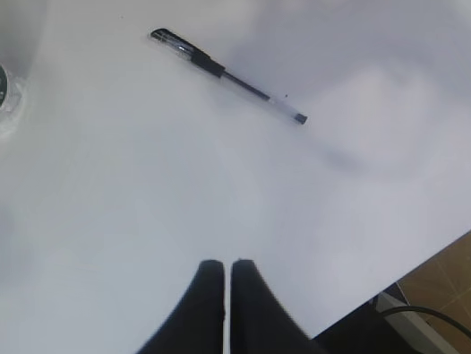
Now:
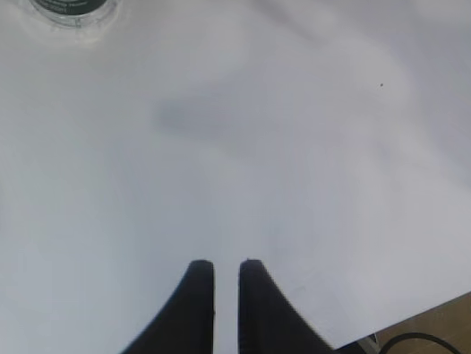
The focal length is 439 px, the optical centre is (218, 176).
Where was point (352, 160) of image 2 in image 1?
[274, 174]
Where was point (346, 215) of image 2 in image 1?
[279, 226]
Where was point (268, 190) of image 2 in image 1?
[199, 223]
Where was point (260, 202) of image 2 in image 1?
[194, 236]
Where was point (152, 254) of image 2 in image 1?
[105, 308]
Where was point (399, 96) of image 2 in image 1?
[307, 100]
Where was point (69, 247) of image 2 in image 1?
[30, 321]
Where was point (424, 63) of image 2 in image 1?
[326, 61]
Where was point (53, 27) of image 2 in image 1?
out of view
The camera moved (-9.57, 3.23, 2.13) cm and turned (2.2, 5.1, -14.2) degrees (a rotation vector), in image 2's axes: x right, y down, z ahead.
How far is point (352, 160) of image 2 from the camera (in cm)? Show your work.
In image 1: (274, 174)
Lens distortion: small
Corrected for the turn = (274, 174) rotated by (-2.2, -5.1, 14.2) degrees = (232, 200)
Shift in x = 232 − 352 = -120 px
Pixels from centre = 232 − 218 = 14 px
Depth = (focal length × move right − pixels from centre × move ahead) ÷ shift = (439 × (-9.57) − 14 × 2.13) ÷ (-120) = (-4201.23 − 29.82) ÷ (-120) = -4231.05 ÷ (-120) = 35.3 cm
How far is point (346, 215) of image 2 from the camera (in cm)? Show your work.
In image 1: (279, 226)
Lens distortion: small
Corrected for the turn = (279, 226) rotated by (-2.2, -5.1, 14.2) degrees = (224, 251)
Shift in x = 224 − 346 = -122 px
Pixels from centre = 224 − 218 = 6 px
Depth = (focal length × move right − pixels from centre × move ahead) ÷ shift = (439 × (-9.57) − 6 × 2.13) ÷ (-122) = (-4201.23 − 12.78) ÷ (-122) = -4214.01 ÷ (-122) = 34.5 cm
